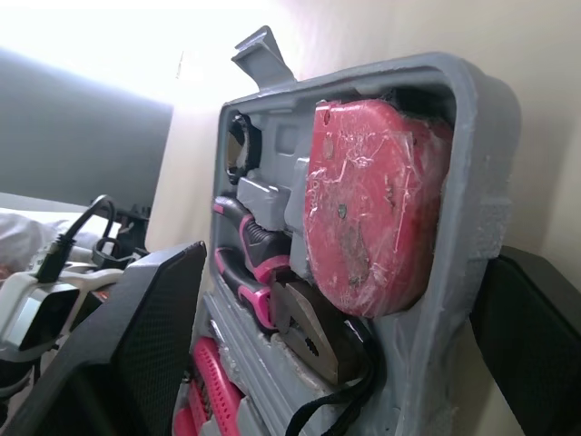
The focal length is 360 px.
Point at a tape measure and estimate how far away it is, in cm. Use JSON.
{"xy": [368, 204], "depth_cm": 8.8}
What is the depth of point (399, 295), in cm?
8.3
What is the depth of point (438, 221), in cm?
7.7
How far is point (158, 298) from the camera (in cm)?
6.9
